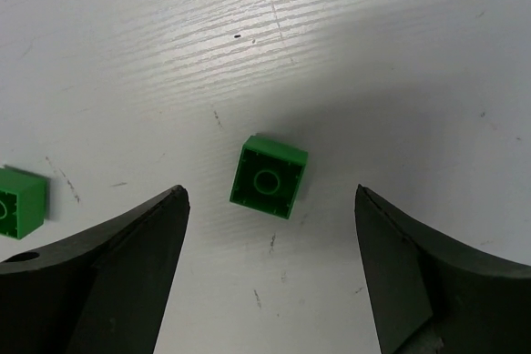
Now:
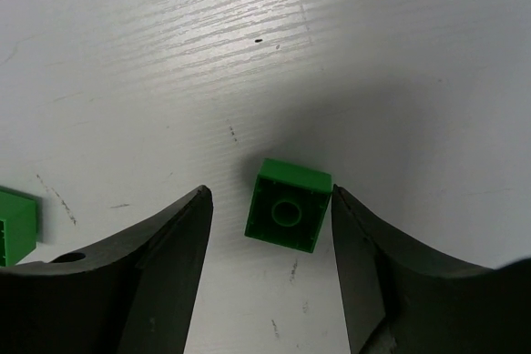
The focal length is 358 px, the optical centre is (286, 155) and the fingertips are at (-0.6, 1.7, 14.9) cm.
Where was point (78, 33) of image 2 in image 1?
[85, 31]
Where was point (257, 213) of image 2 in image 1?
[242, 180]
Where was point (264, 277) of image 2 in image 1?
[246, 249]
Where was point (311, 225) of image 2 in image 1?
[287, 193]
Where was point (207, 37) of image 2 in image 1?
[194, 34]
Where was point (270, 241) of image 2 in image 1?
[252, 207]
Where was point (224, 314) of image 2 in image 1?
[210, 285]
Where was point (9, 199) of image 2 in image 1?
[21, 178]
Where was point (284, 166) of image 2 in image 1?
[266, 141]
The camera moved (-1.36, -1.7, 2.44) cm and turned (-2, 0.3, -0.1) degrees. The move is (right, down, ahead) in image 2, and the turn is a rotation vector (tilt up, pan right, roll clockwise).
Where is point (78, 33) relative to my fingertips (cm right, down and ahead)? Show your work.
In image 1: (85, 31)
Lens distortion: small
Corrected for the turn = (85, 31) rotated by (2, -0.3, 0.1) degrees = (80, 16)
Parallax in y = 16 - 33 = -17 px
Pixels from centre = 16 - 155 = -139 px
Depth = (focal length * move down - pixels from centre * move ahead) / parallax = (358 * (-1.7) - (-139) * 2.44) / (-17) = (-608.6 - (-339.16)) / (-17) = -269.44 / (-17) = 15.8 cm
Right of the camera = (x - centre x) * depth / focal length = (78 - 286) * 15.8 / 358 = -9.2 cm
Down from the camera = (y - centre y) * depth / focal length = (33 - 155) * 15.8 / 358 = -5.4 cm
Offset = (right, down, depth) - fingertips = (-9.2, -5.4, 15.8) - (-0.6, 1.7, 14.9) = (-8.6, -7.1, 0.9) cm
If I closed now, would that point be between the fingertips? no
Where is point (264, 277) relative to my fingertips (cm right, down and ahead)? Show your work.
In image 1: (246, 249)
Lens distortion: small
Corrected for the turn = (246, 249) rotated by (2, -0.3, 0.1) degrees = (244, 236)
Parallax in y = 236 - 277 = -41 px
Pixels from centre = 236 - 155 = 81 px
Depth = (focal length * move down - pixels from centre * move ahead) / parallax = (358 * (-1.7) - 81 * 2.44) / (-41) = (-608.6 - 197.64) / (-41) = -806.24 / (-41) = 19.7 cm
Right of the camera = (x - centre x) * depth / focal length = (264 - 286) * 19.7 / 358 = -1.2 cm
Down from the camera = (y - centre y) * depth / focal length = (277 - 155) * 19.7 / 358 = 6.7 cm
Offset = (right, down, depth) - fingertips = (-1.2, 6.7, 19.7) - (-0.6, 1.7, 14.9) = (-0.6, 5.0, 4.8) cm
If I closed now, would that point be between the fingertips? no
